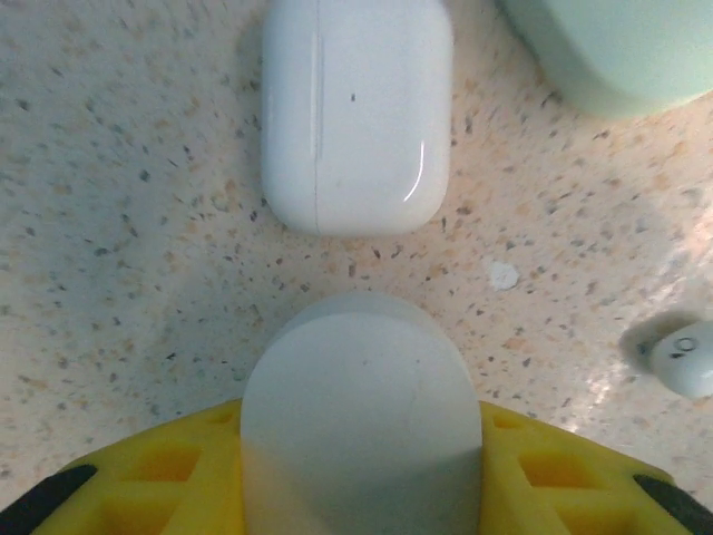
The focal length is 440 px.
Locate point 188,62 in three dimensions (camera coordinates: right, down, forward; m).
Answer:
(-0.046, -0.056, 0.118)

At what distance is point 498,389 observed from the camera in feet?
0.385

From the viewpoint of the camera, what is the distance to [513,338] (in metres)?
0.116

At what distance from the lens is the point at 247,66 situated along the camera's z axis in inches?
4.58

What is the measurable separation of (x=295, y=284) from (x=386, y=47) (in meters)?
0.063

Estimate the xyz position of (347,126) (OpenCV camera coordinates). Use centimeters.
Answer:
(-0.2, -3.1, 9.5)

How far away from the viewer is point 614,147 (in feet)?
0.360

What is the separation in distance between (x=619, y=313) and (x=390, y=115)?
7.9 centimetres

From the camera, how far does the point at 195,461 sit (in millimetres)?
68

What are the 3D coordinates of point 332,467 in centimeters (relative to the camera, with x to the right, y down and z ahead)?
(-0.4, 3.1, 6.8)

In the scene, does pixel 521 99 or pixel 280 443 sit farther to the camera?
pixel 521 99

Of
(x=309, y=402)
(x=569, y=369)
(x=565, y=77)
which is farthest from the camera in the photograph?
(x=569, y=369)

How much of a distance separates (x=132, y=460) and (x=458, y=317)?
82mm

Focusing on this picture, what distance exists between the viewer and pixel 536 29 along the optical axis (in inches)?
3.65

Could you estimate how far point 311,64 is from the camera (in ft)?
0.311

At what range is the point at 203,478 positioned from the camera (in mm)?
60

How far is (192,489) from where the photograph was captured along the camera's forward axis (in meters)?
0.058

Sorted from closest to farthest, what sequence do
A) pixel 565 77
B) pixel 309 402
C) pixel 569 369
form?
pixel 309 402 → pixel 565 77 → pixel 569 369

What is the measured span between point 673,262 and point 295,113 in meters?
0.102

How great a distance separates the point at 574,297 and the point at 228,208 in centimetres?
9.6

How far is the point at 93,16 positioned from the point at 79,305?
82 millimetres

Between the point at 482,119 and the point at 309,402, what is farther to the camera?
the point at 482,119

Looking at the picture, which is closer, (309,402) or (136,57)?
(309,402)
